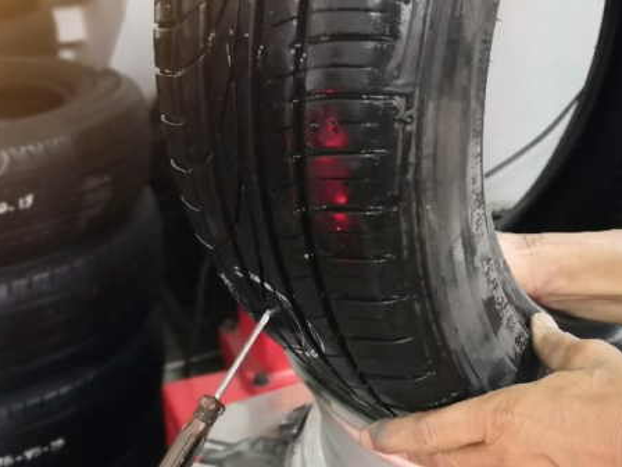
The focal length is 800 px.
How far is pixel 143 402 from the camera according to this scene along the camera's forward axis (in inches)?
46.5

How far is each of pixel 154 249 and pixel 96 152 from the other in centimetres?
20

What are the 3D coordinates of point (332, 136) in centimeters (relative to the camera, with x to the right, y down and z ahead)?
(1, -5, 43)

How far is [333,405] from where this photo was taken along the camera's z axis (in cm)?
63

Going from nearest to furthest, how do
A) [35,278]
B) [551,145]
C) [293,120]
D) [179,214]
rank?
[293,120] → [35,278] → [551,145] → [179,214]

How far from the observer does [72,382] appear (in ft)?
3.48

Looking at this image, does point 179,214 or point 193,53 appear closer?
point 193,53

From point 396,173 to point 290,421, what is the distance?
1.43 ft

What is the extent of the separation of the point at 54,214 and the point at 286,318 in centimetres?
55

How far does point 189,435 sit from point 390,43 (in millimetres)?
295

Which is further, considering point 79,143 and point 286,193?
point 79,143

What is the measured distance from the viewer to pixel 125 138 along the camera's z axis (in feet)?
3.53

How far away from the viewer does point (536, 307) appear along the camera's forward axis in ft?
2.00

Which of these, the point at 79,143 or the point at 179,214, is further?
the point at 179,214

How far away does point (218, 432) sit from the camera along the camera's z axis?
0.79 metres

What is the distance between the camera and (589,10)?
48.6 inches

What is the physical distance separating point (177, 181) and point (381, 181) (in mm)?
177

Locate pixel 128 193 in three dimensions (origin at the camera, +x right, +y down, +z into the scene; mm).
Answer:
(-249, -54, 1091)

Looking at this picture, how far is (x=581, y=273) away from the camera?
72 cm

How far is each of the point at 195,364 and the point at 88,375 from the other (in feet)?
2.02

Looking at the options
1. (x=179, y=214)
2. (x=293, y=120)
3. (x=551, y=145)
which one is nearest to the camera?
(x=293, y=120)

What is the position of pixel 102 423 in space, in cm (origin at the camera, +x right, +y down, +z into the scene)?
(-29, 26, 111)

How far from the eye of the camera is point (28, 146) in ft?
3.17
